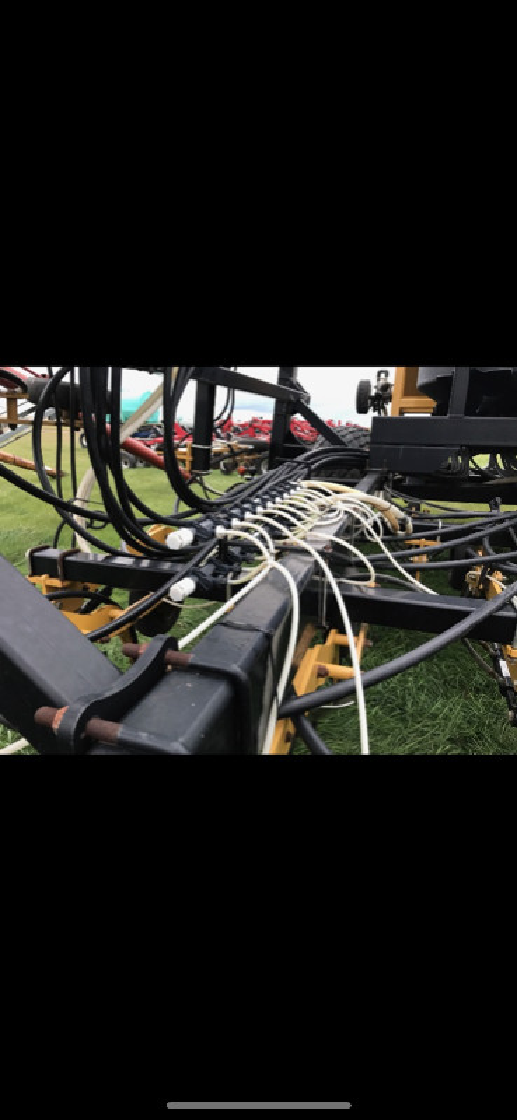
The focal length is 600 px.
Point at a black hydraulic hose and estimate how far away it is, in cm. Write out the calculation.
Location: (114, 458)
Endpoints: (88, 367), (136, 550)
Size in pixels = √((136 - 88)² + (550 - 367)²) = 189 px
Actual size ≈ 54.2 cm
Depth = focal length · actual size / size in pixels = 600 · 54.2 / 189 = 172.1 cm
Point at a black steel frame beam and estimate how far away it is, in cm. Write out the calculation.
Location: (247, 382)
Endpoints: (194, 371), (306, 396)
Size in pixels = √((306 - 194)² + (396 - 371)²) = 115 px
Actual size ≈ 55.3 cm
Depth = focal length · actual size / size in pixels = 600 · 55.3 / 115 = 288.5 cm
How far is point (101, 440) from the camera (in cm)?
168.8
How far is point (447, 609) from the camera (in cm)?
178.6
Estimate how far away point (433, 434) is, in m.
2.88
